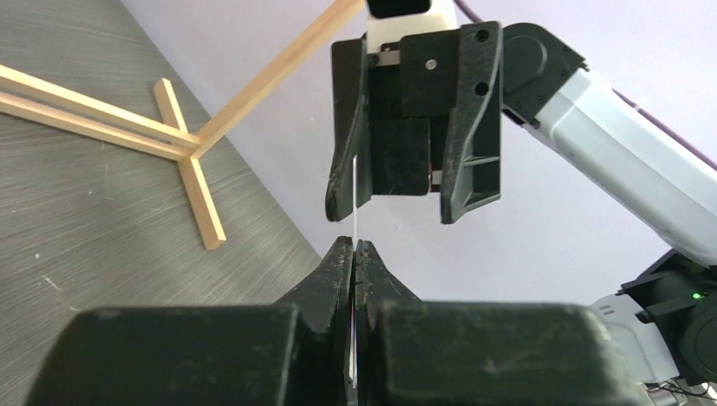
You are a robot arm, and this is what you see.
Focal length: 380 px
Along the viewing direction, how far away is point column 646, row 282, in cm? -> 32.6 centimetres
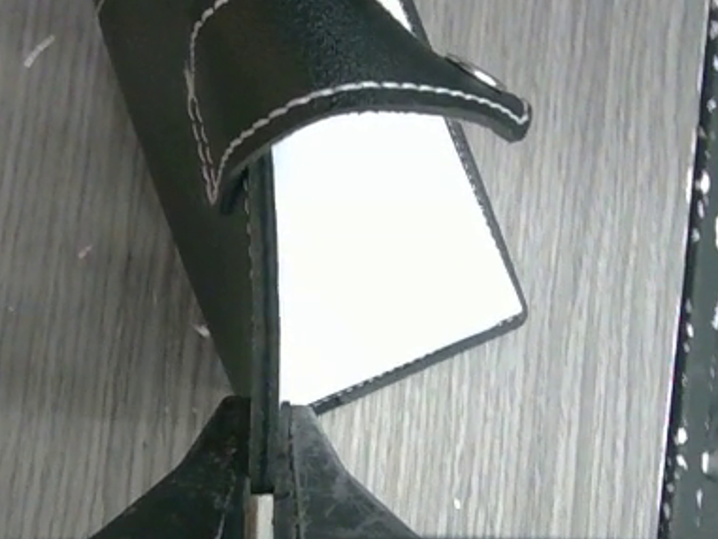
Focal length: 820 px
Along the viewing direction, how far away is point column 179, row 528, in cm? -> 8.3 centimetres
